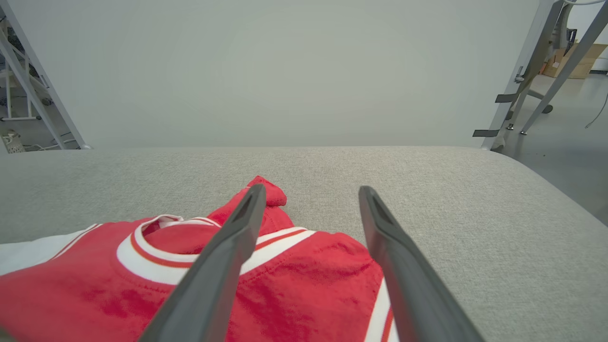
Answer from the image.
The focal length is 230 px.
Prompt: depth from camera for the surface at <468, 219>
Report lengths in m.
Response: In this image, the depth of the surface at <468, 219> is roughly 0.245 metres.

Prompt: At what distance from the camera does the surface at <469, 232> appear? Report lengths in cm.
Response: The camera is separated from the surface at <469, 232> by 23.0 centimetres.

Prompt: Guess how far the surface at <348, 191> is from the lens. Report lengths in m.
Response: The z-distance from the camera to the surface at <348, 191> is 0.285 metres.

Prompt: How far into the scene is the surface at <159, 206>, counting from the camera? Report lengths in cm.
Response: The surface at <159, 206> appears at a camera distance of 26.5 centimetres.

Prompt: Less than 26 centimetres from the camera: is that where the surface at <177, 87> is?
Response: nope

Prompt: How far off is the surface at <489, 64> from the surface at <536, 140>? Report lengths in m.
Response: The surface at <536, 140> and the surface at <489, 64> sit about 1.245 metres from each other.

